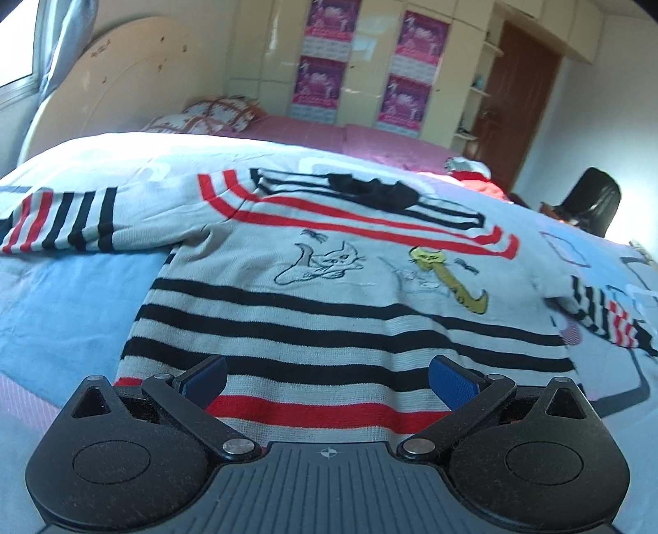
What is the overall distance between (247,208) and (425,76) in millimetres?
2541

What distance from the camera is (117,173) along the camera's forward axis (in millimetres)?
368

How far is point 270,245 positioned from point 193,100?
1855 millimetres

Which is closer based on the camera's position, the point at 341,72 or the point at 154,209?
the point at 154,209

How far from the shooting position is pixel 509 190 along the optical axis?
3194 mm

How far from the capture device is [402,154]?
1.508 m

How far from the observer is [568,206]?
2.105 m

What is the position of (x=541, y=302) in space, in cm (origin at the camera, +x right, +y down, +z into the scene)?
(26.1, 2.2, 31.6)

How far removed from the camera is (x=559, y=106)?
7.347 ft

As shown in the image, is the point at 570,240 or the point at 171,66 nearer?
the point at 570,240

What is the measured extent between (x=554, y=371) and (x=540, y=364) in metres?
0.019

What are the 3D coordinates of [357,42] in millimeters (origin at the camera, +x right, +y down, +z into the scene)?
(221, -1926, 1885)

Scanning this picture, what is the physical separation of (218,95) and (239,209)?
91.53 inches

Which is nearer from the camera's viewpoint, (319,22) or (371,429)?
(371,429)

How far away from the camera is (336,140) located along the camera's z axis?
1623 millimetres

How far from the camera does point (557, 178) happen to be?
8.040 ft

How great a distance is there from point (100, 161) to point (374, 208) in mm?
475

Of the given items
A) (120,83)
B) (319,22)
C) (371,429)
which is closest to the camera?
(371,429)

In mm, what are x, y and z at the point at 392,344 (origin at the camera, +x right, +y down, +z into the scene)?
(48, 46, 232)

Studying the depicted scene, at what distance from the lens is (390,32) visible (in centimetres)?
180.7

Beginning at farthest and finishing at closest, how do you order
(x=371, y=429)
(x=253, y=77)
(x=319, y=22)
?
(x=253, y=77) > (x=319, y=22) > (x=371, y=429)

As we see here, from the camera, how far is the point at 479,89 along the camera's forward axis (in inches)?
90.24

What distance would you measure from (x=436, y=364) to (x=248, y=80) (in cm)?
270.9
